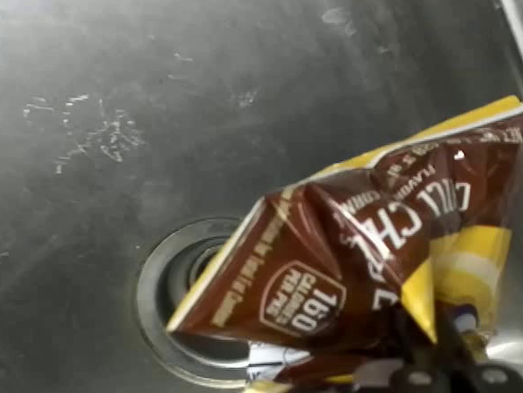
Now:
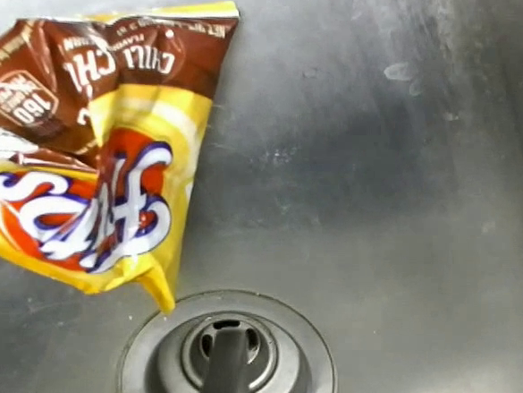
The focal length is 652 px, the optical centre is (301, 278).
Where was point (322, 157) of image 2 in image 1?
[279, 95]
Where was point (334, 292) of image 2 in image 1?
hidden
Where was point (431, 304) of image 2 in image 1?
hidden
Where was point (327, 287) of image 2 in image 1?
hidden
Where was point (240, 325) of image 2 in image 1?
hidden
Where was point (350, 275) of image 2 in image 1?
hidden
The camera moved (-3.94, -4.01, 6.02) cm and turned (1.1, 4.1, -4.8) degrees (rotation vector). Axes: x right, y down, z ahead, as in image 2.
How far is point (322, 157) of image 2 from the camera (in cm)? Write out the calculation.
In image 1: (279, 95)
Lens distortion: small
Corrected for the turn = (279, 95) rotated by (-1.1, -4.1, 4.8) degrees = (247, 105)
Parallax in x = 247 - 322 = -75 px
Pixels from centre = 247 - 301 = -54 px
Depth = (focal length * move right - pixels from centre * move ahead) / parallax = (652 * (-3.94) - (-54) * 6.02) / (-75) = (-2568.88 - (-325.08)) / (-75) = -2243.8 / (-75) = 29.9 cm
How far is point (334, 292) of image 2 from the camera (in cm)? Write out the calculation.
In image 1: hidden, so can't triangulate
Depth ≈ 32.9 cm
